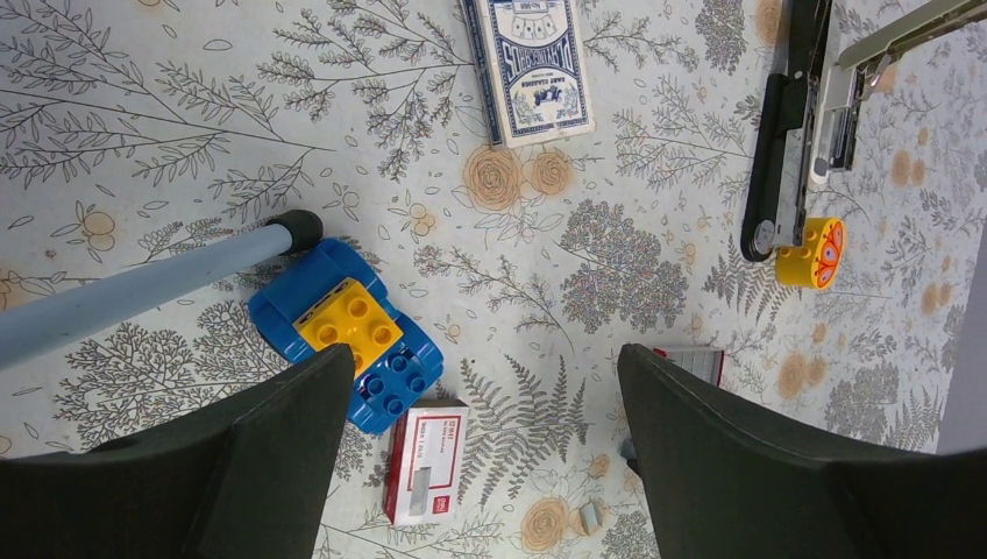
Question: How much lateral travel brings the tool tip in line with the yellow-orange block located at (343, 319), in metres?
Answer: Left: 0.06 m.

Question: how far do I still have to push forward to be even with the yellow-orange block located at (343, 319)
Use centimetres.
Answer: Roughly 4 cm.

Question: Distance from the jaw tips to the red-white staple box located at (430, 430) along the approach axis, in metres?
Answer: Roughly 0.03 m.

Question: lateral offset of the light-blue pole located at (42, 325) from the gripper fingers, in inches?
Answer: Left: 4 in.

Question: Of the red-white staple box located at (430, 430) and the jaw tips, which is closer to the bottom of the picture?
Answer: The red-white staple box located at (430, 430).

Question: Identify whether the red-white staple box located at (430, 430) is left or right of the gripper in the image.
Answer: Left.

